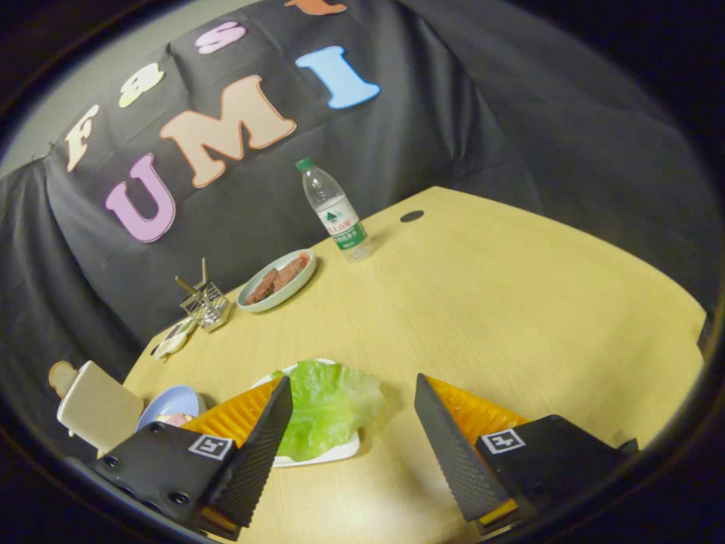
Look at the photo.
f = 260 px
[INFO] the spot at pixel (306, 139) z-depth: 68.1 cm
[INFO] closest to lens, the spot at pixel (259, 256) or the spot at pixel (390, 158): the spot at pixel (390, 158)
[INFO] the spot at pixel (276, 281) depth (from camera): 55.7 cm
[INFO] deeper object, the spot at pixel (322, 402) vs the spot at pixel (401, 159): the spot at pixel (401, 159)
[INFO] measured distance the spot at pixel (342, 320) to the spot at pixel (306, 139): 65.5 cm
